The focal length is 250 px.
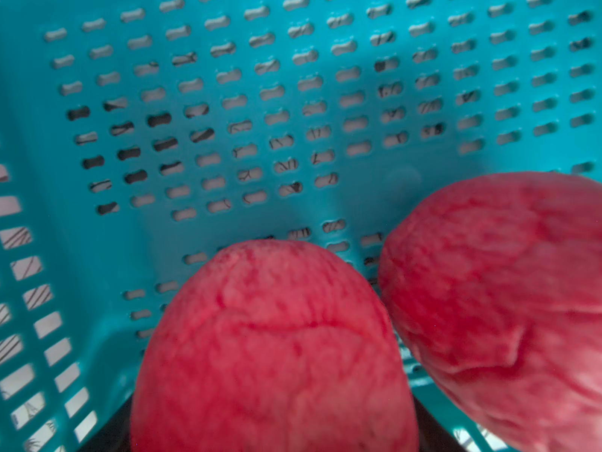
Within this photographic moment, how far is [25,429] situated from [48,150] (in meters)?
0.092

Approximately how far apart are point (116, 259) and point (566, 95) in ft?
0.642

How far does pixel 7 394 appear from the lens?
0.233 ft

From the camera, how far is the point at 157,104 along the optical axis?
0.092 m

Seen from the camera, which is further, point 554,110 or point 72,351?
point 554,110

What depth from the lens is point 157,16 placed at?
3.40 inches

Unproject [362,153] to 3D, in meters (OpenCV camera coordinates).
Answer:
(0.025, -0.028, 0.107)

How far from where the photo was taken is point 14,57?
0.265 feet

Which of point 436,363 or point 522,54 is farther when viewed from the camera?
point 522,54

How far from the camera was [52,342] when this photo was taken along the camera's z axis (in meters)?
0.085

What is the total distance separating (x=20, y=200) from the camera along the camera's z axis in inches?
3.23

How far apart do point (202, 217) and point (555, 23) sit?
155mm

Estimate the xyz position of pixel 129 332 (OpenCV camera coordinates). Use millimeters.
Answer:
(-76, 44, 105)

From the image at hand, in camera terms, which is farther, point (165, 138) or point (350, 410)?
point (165, 138)

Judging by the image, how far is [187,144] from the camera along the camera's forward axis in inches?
3.76

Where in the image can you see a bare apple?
(268, 344)

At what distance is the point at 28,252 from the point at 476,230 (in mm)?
145

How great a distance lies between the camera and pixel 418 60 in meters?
0.105
